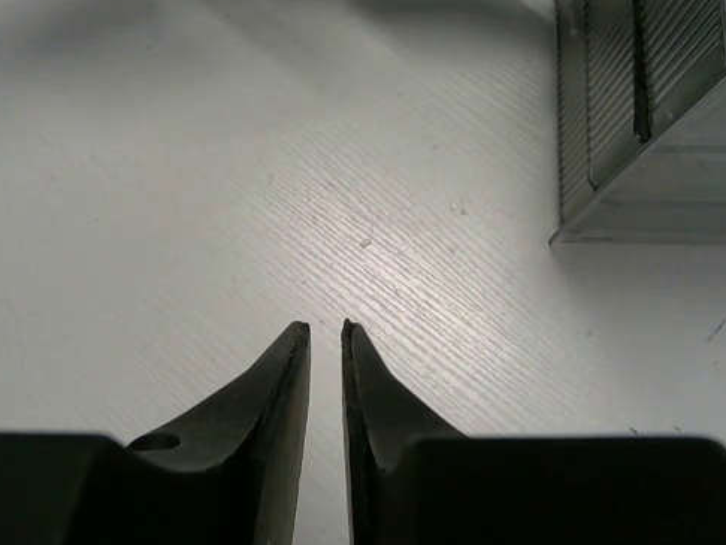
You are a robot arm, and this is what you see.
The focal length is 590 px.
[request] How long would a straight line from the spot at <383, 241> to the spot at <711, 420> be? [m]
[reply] 0.191 metres.
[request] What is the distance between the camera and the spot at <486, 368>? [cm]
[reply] 30.5 centimetres.
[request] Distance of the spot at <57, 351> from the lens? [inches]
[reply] 12.2 inches.
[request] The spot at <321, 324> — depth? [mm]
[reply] 312 millimetres.
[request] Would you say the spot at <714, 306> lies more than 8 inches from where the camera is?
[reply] Yes.
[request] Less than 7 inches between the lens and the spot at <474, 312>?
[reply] No.
